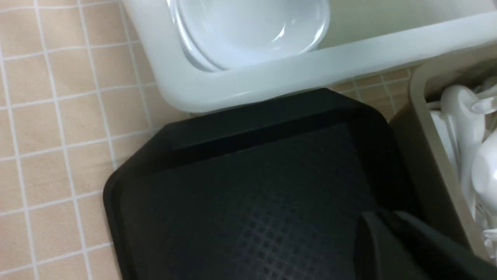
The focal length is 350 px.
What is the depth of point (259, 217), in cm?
34.7
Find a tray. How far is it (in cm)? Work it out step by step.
Position in the image: (252, 195)
Opposite edges: (111, 235), (404, 169)
Size in pixels = √((404 - 111)² + (235 - 169)²) = 300 px
Actual size ≈ 30.2 cm
Distance = focal length × actual size / size in pixels = 350 × 30.2 / 300 = 35.2 cm
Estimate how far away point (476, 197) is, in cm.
30.5
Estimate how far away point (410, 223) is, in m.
0.097
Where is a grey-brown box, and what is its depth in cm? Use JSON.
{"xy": [423, 128], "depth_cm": 30.9}
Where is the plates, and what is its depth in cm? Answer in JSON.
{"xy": [252, 27], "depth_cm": 33.6}
